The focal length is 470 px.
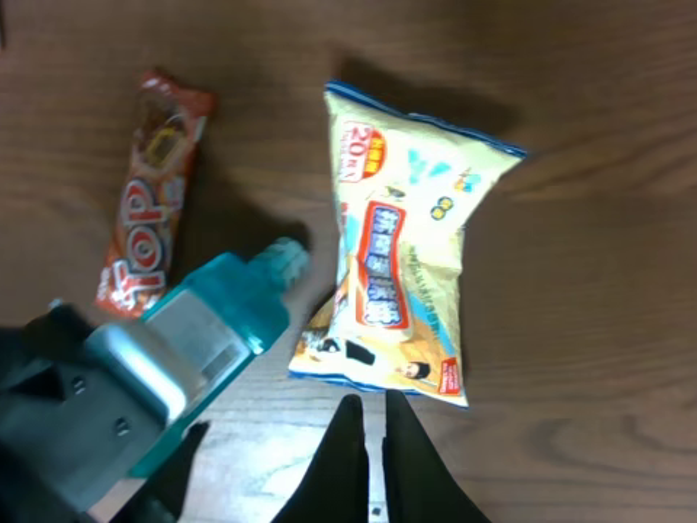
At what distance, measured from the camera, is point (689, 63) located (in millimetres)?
357

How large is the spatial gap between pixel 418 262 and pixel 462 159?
7.6cm

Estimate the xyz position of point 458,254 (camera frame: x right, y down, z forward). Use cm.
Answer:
(8.2, -0.5, 34.8)

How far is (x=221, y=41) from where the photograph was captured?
1.141 ft

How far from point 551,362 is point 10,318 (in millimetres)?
426

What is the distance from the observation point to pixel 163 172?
335mm

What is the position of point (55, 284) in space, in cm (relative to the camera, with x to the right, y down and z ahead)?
(-22.3, 1.7, 36.3)

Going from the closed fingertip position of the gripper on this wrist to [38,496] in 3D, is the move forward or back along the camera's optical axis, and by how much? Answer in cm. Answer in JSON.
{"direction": "forward", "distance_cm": 6.6}

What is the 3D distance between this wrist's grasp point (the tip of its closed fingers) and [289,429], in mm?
305

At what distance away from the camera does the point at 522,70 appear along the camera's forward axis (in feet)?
1.163

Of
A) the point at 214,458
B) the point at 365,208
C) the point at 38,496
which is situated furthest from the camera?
the point at 214,458

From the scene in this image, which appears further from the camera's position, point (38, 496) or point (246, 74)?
point (246, 74)

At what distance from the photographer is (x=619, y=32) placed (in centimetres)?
35.3

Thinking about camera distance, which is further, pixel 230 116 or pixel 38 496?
pixel 230 116

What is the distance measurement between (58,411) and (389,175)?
220 mm

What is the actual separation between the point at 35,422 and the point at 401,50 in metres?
0.321

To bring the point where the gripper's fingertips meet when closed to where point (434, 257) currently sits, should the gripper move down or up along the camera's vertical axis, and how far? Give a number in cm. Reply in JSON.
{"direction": "up", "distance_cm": 3.7}

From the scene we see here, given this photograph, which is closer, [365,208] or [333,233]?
[365,208]

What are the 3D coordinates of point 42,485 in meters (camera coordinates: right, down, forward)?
(-0.102, 0.075, 0.159)

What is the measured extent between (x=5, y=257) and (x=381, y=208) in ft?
0.946

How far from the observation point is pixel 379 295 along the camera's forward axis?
0.312 meters

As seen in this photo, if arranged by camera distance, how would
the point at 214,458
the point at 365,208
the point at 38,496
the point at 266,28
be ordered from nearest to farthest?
the point at 38,496 < the point at 365,208 < the point at 266,28 < the point at 214,458

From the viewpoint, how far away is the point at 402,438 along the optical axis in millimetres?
72

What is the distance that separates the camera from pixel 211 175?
0.357 metres

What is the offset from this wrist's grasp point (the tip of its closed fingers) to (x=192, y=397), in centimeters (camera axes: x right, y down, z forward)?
(-5.8, 1.5, 7.6)

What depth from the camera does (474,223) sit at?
0.366 meters

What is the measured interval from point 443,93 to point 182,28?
7.85 inches
